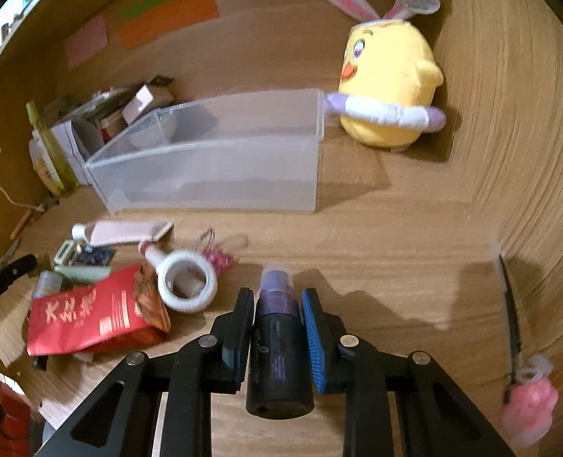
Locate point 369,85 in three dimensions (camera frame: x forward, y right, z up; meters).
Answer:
(0.211, 0.096, 0.155)

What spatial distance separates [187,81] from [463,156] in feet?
1.475

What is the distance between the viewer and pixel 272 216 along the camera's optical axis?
21.3 centimetres

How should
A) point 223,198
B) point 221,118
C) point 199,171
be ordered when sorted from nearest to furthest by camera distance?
point 199,171 → point 223,198 → point 221,118

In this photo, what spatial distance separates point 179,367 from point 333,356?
50 millimetres

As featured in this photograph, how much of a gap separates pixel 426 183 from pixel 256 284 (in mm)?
211

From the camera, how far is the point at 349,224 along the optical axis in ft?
0.641

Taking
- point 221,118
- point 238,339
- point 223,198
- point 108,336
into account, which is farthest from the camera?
point 221,118

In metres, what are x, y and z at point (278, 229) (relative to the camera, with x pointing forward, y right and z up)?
(0.201, -0.002, 0.000)

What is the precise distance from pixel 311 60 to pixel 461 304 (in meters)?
0.387

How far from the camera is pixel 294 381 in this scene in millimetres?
71

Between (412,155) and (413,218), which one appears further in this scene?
(412,155)

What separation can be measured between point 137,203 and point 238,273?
16.0 cm

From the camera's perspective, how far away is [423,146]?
11.46 inches

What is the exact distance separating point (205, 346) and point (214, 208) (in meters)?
0.170

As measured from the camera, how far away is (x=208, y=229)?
0.210 m

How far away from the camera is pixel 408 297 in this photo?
0.141 metres

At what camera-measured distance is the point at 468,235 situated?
0.558 ft

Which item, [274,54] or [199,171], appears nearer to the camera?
[199,171]

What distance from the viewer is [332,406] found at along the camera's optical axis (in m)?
0.099

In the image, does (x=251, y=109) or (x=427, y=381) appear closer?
(x=427, y=381)

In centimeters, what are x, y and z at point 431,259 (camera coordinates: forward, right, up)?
(16.0, 11.8, -2.3)

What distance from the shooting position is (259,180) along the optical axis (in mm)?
193
